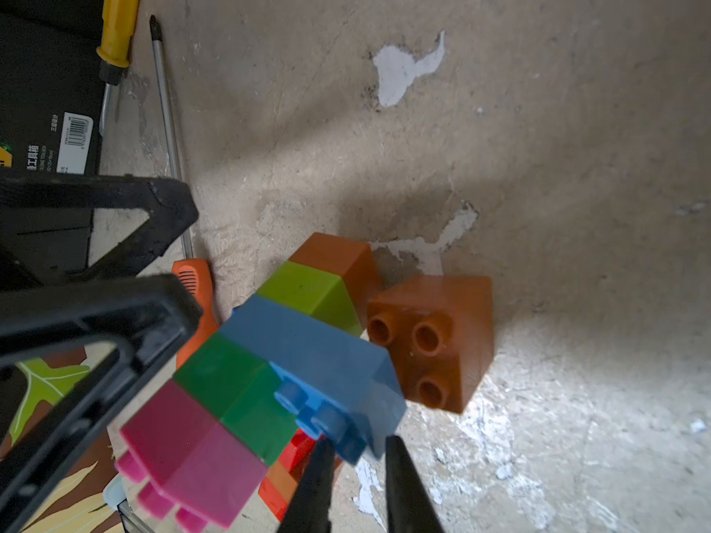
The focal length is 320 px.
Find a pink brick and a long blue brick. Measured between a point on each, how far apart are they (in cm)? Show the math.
Pink brick: at (203, 469), depth ≈ 8.6 cm
Long blue brick: at (341, 387), depth ≈ 8.8 cm
Gap in the image plane ≈ 4.1 cm
Depth gap = 8.8 - 8.6 = 0.2 cm
Straight-line distance = √(gap in the image plane² + depth gap²) = √(4.1² + 0.2²) = 4.1 cm
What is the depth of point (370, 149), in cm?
14.1
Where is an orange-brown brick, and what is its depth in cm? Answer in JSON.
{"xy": [430, 317], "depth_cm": 9.2}
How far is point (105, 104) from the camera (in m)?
0.276
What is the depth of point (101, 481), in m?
0.514
